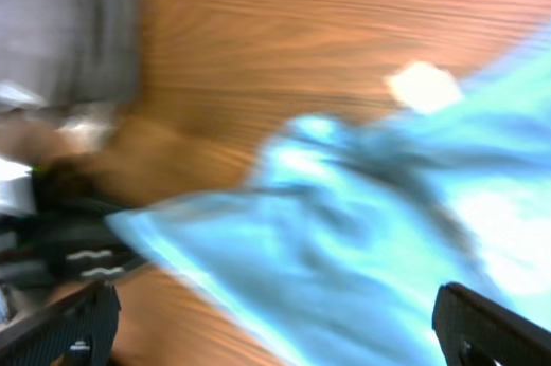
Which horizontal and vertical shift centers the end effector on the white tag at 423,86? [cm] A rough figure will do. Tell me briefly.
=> About 10 cm to the right and 3 cm up.
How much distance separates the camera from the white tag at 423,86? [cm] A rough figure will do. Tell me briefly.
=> Roughly 23 cm from the viewpoint.
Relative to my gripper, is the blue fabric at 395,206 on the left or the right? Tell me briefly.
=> Hmm, right.
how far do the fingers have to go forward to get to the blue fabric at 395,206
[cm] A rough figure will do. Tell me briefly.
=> 15 cm ahead.
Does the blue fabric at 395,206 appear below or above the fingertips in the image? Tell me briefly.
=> In the image, the blue fabric at 395,206 is above the fingertips.
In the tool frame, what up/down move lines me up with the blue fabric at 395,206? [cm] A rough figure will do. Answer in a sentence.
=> The gripper's vertical error to the blue fabric at 395,206, expressed in its own frame, is 5 cm down.
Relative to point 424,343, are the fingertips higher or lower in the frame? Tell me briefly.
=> In the frame, the fingertips appear higher than point 424,343.
